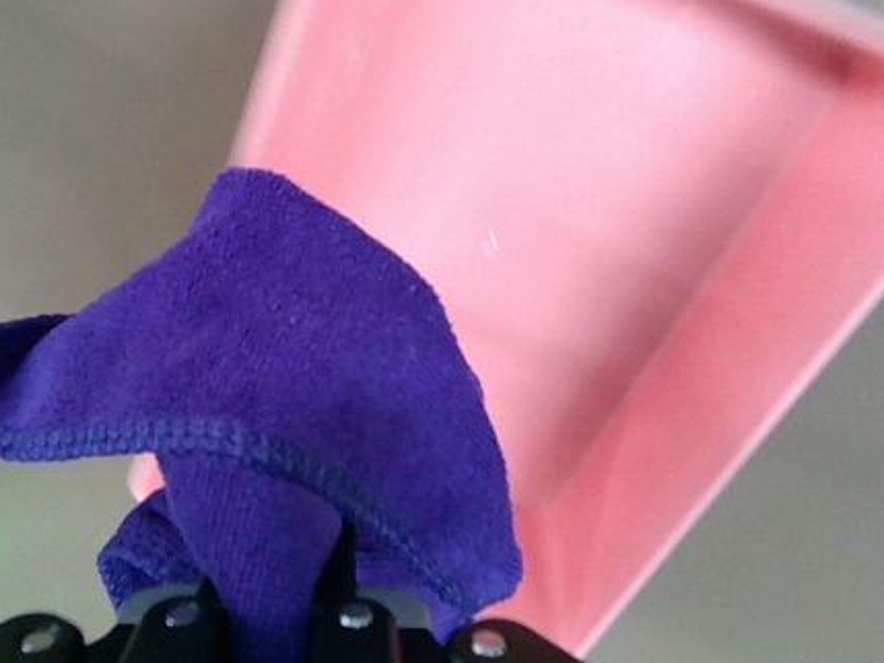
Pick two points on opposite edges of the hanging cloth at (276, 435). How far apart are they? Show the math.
Physical span ≈ 8.4 cm
Opposite edges: (100, 569), (444, 310)
Apparent span = √((444 - 100)² + (569 - 310)²) = 431 px
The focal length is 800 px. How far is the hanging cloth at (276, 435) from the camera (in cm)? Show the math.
Depth = focal length × physical span / apparent span = 800 × 8.4 / 431 = 15.6 cm
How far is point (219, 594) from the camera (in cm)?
12.6
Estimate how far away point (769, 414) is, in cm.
32.9
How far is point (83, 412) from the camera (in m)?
0.134
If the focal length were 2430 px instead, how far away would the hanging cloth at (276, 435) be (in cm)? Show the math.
Depth = focal length × physical span / apparent span = 2430 × 8.4 / 431 = 47.4 cm
